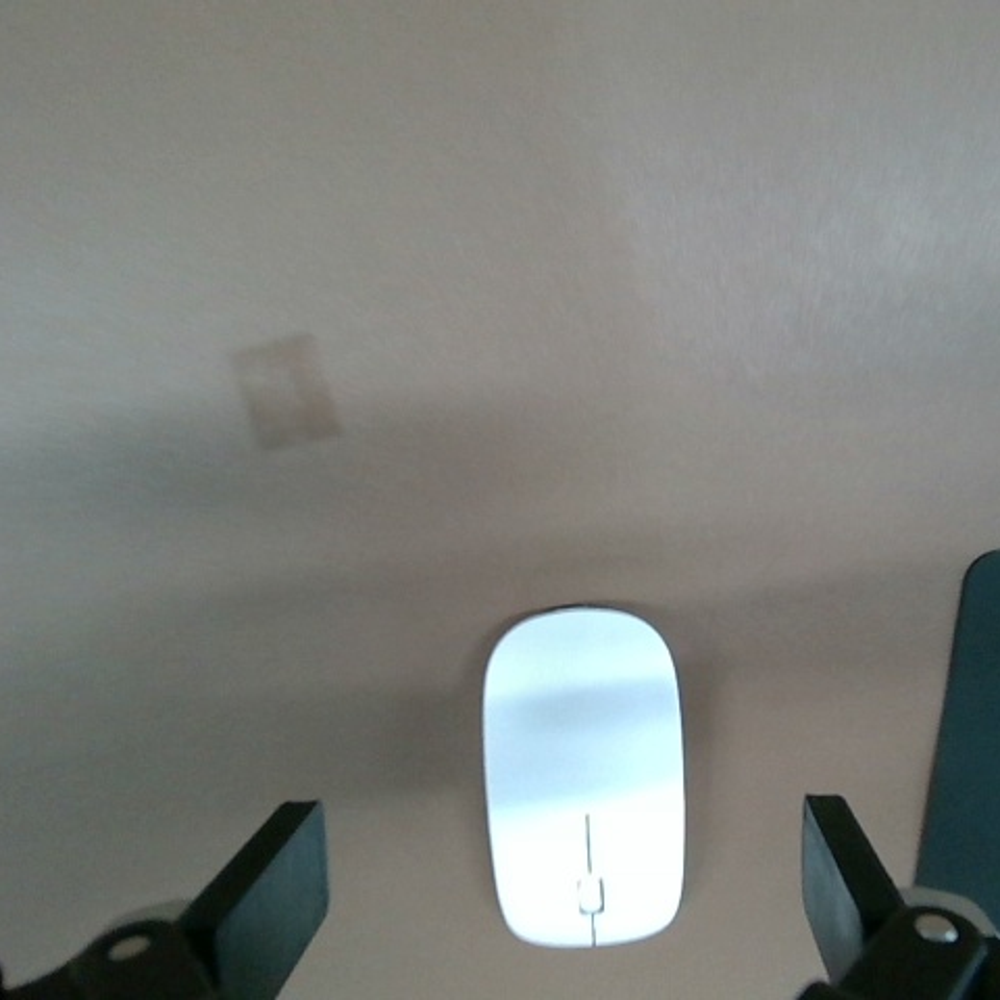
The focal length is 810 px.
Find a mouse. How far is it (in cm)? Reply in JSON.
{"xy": [582, 776], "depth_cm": 23.9}
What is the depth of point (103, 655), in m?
0.236
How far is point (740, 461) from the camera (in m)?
0.241
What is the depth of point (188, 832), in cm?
24.9
